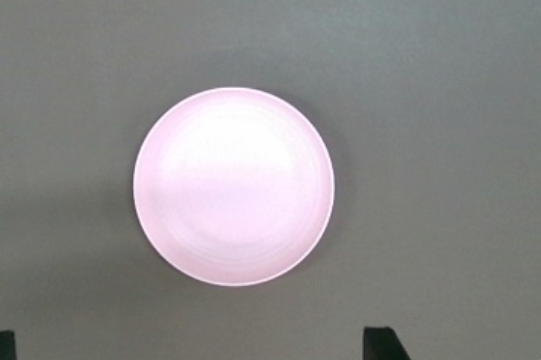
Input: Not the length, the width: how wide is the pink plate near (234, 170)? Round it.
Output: About 20 cm
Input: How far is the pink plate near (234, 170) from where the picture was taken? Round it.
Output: About 59 cm
